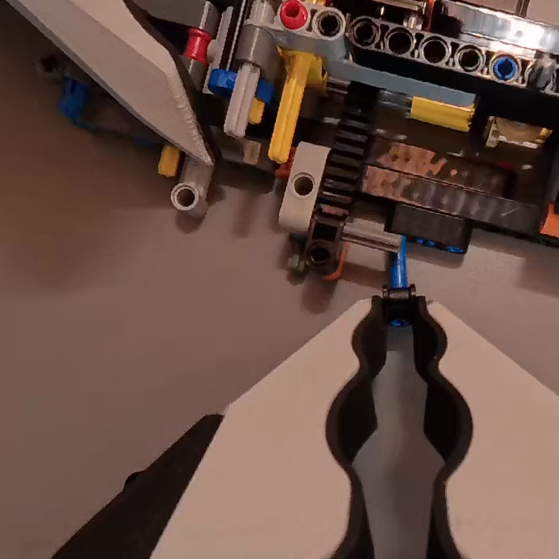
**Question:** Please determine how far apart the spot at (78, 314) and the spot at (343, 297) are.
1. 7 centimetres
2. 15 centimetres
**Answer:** 1. 7 centimetres

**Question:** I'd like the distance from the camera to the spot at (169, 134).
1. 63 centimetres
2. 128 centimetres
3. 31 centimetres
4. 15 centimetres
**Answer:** 4. 15 centimetres

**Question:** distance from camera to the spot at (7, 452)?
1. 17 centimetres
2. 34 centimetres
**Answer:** 1. 17 centimetres

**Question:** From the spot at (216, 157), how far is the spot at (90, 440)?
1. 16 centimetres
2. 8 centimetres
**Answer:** 2. 8 centimetres

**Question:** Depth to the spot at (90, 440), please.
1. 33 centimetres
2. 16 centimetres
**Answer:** 2. 16 centimetres

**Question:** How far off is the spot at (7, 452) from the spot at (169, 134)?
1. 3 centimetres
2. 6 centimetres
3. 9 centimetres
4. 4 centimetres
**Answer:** 3. 9 centimetres

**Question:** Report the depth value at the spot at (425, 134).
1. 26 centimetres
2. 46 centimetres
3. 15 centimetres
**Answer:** 3. 15 centimetres

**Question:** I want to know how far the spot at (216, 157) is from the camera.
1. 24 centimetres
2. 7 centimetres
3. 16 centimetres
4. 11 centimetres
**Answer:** 3. 16 centimetres

